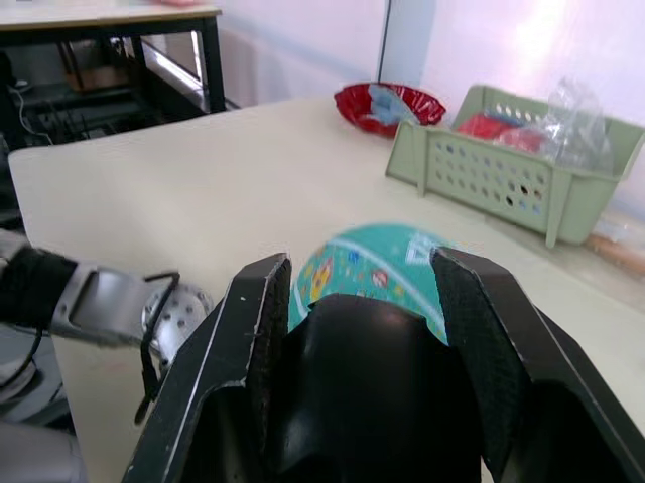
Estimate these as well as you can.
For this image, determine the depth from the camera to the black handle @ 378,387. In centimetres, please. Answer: Approx. 6.8 centimetres
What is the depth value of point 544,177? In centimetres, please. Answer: Approx. 50.8 centimetres
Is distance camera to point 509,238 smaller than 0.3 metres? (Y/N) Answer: N
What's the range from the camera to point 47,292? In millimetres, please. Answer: Approx. 293 millimetres
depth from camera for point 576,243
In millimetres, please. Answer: Approx. 523 millimetres
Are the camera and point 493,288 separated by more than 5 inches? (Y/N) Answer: N
